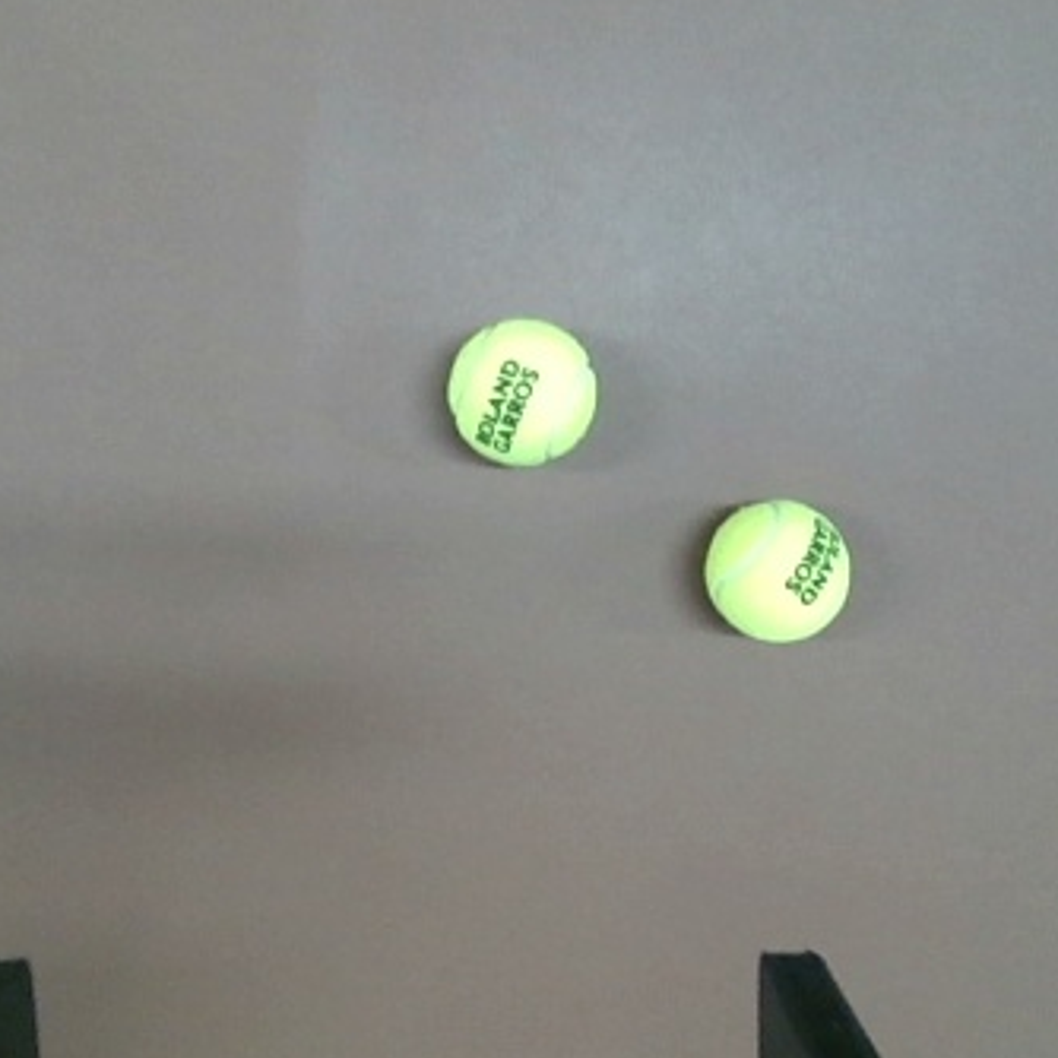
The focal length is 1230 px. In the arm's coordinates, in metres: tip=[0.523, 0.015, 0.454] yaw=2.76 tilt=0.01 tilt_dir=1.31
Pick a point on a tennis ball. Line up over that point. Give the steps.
Tennis ball: pixel (524, 391)
Where the gripper would land: (449, 537)
Offset right in the picture ~ 0.036 m
Offset up in the picture ~ 0.074 m
Picture right, in the arm's axes = (cos(yaw), sin(yaw)) = (cos(2.76), sin(2.76)) = (-0.928, 0.372)
Picture up, in the arm's axes = (-sin(yaw), cos(yaw)) = (-0.372, -0.928)
Move = offset right * picture right + offset up * picture up = 0.036 * (-0.928, 0.372) + 0.074 * (-0.372, -0.928) = (-0.061, -0.055) m
Target = tip + move = (0.523, 0.015) + (-0.061, -0.055) = (0.462, -0.040) m
Length of the move = sqrt((-0.061)**2 + (-0.055)**2) = 0.082 m
Lined up before the move (within 0.02 m)? 0.082 >= 0.02, so no
